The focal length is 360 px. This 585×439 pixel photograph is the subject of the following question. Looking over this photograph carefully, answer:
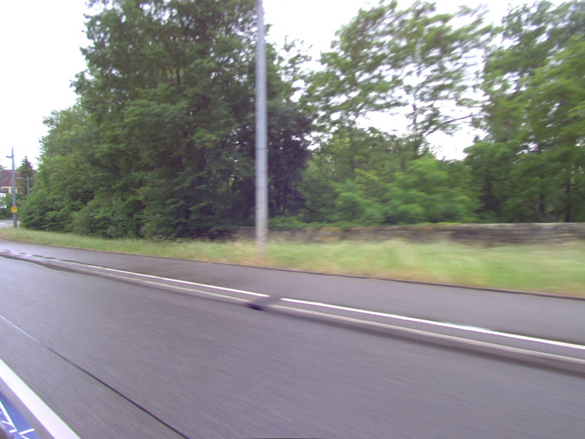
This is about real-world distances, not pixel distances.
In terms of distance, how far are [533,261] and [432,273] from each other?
196cm

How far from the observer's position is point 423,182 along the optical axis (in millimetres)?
14141

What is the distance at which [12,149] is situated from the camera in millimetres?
37032

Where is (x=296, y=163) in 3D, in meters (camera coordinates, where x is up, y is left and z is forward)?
(3.13, -0.23, 20.94)

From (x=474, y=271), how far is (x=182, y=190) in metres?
13.7

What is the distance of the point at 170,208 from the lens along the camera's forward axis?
18388 mm

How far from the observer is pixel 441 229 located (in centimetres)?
1221

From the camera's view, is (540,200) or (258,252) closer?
(258,252)

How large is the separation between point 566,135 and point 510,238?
10805mm

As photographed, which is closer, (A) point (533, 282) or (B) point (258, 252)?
(A) point (533, 282)

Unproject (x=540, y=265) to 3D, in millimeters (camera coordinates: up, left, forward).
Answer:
(-887, -4976, 7422)

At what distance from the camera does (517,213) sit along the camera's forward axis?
70.9ft

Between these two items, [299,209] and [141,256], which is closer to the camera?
[141,256]

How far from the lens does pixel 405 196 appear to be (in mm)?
13383

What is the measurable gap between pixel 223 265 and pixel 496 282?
746 centimetres

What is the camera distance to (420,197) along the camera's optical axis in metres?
13.2

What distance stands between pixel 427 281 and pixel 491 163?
2304 cm

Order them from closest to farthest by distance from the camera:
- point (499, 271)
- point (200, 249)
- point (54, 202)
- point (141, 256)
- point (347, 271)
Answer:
point (499, 271), point (347, 271), point (200, 249), point (141, 256), point (54, 202)

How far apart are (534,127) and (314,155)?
1309 centimetres

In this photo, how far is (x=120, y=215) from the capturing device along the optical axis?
933 inches

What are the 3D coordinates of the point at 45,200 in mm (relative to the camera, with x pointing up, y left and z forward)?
(1899, 25441, 37084)

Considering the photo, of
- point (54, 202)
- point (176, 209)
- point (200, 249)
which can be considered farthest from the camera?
point (54, 202)

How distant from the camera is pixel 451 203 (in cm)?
1426
